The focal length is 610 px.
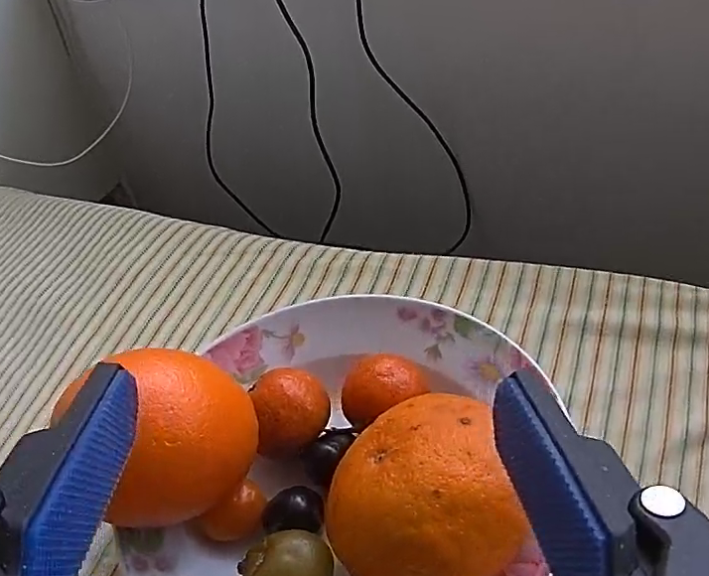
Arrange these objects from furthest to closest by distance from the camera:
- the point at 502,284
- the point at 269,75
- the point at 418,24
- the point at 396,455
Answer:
the point at 269,75 > the point at 418,24 > the point at 502,284 > the point at 396,455

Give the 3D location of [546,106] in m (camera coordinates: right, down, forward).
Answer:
(0.143, -0.129, 0.419)

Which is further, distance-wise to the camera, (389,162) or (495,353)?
(389,162)

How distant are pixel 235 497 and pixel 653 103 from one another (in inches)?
14.41

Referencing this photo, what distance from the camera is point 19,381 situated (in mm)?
315

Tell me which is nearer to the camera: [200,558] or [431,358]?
[200,558]

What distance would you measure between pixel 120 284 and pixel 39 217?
14.0 cm

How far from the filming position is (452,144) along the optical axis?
475mm

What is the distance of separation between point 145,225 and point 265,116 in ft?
0.523

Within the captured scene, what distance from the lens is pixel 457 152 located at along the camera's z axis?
1.579ft

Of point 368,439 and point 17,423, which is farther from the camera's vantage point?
point 17,423

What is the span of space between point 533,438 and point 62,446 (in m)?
0.077

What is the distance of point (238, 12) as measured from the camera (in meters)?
0.442

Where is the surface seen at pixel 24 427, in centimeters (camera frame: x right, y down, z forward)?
(-17.6, 8.0, 29.0)

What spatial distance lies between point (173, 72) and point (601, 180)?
1.255 ft

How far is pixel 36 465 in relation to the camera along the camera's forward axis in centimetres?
8.1

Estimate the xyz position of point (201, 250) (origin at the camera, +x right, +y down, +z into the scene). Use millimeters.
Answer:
(-96, -23, 376)

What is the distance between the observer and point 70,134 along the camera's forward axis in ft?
2.013

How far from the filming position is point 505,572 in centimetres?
19.0

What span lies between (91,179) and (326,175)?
12.30 inches

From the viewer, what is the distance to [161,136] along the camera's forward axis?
578mm

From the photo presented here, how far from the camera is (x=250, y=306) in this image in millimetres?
335

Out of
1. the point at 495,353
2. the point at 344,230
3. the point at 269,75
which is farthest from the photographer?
the point at 344,230
